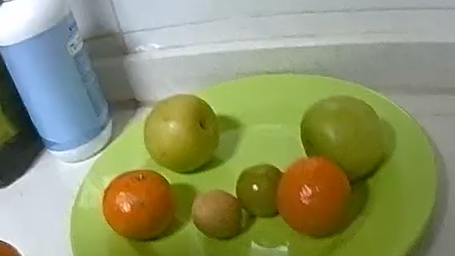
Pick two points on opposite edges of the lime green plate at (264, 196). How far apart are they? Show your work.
Physical span ~ 21.6 cm
Edges: (71, 233), (434, 165)
Apparent span = sqrt((434 - 71)**2 + (233 - 165)**2) = 369 px
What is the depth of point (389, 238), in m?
0.246
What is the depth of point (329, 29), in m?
0.361
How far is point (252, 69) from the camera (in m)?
0.381
